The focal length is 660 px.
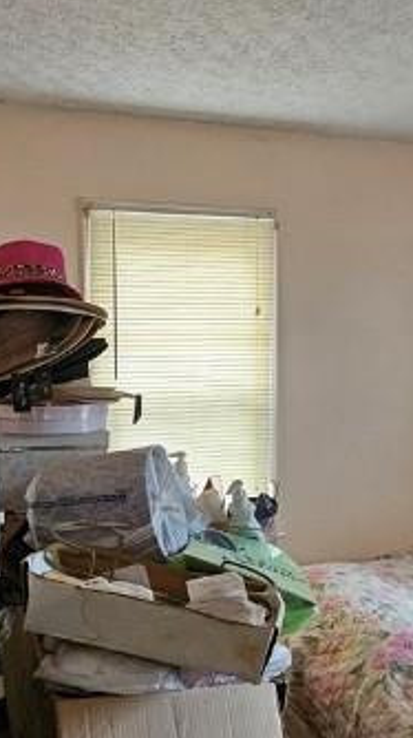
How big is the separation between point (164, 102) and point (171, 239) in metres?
0.51

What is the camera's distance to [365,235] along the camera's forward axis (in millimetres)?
3055

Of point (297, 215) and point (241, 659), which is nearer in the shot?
point (241, 659)

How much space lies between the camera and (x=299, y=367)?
2959 mm

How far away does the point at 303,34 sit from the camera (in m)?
2.00

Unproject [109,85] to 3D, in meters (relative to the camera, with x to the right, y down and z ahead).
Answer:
(-0.33, -0.96, 2.39)

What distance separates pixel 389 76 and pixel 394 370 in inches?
51.4

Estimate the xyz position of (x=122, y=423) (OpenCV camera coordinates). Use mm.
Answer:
(-342, 237, 2718)

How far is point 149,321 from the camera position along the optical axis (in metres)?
2.75

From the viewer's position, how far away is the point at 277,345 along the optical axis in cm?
291

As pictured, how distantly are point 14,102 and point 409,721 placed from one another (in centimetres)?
244

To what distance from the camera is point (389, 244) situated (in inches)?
122

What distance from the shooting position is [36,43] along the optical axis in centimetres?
206

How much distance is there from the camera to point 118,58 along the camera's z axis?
2168 millimetres

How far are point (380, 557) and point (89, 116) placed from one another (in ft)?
7.61

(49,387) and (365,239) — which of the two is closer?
(49,387)

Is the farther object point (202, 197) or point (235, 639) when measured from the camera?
point (202, 197)

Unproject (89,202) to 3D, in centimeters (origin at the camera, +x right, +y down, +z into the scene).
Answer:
(-45, -63, 264)

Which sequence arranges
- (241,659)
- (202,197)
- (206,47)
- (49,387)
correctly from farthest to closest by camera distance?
1. (202,197)
2. (206,47)
3. (49,387)
4. (241,659)

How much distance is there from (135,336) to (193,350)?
9.9 inches

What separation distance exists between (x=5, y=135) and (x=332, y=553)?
2240 mm

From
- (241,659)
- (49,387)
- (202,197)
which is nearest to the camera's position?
(241,659)

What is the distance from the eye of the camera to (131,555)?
1032 millimetres
